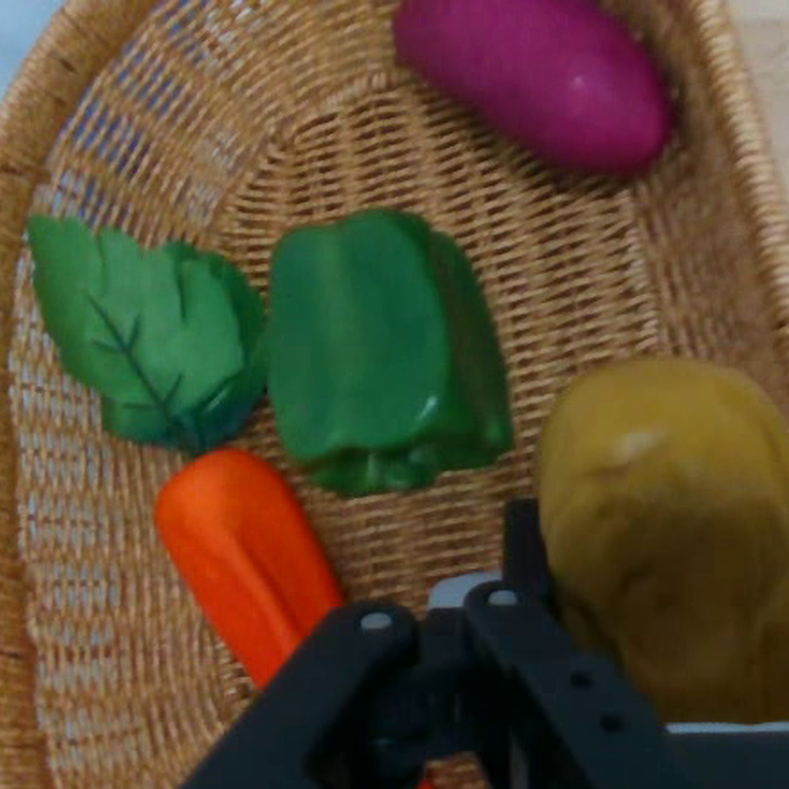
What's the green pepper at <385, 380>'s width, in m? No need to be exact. 0.07 m
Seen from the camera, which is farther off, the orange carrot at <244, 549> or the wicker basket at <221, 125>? the wicker basket
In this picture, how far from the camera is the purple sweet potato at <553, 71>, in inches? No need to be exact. 13 in
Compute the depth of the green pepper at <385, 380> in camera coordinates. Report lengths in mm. 300 mm
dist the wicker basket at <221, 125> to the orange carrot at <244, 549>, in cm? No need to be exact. 17 cm
